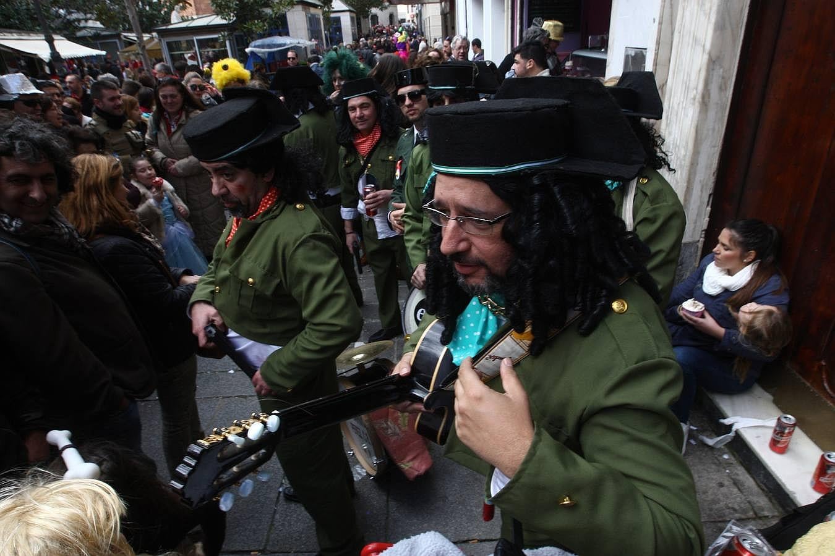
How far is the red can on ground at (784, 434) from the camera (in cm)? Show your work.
Edges: (789, 414), (775, 453)
Actual size ≈ 24.1 cm
Size in the image = √((789 − 775)² + (453 − 414)²) = 41 px
Focal length ≈ 490 px
Depth = focal length × actual size / size in the image = 490 × 24.1 / 41 = 288.0 cm
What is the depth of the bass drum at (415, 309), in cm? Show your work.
Edges: (423, 290), (404, 334)
Actual size ≈ 32.4 cm
Size in the image = √((423 − 404)² + (334 − 290)²) = 48 px
Depth = focal length × actual size / size in the image = 490 × 32.4 / 48 = 330.8 cm
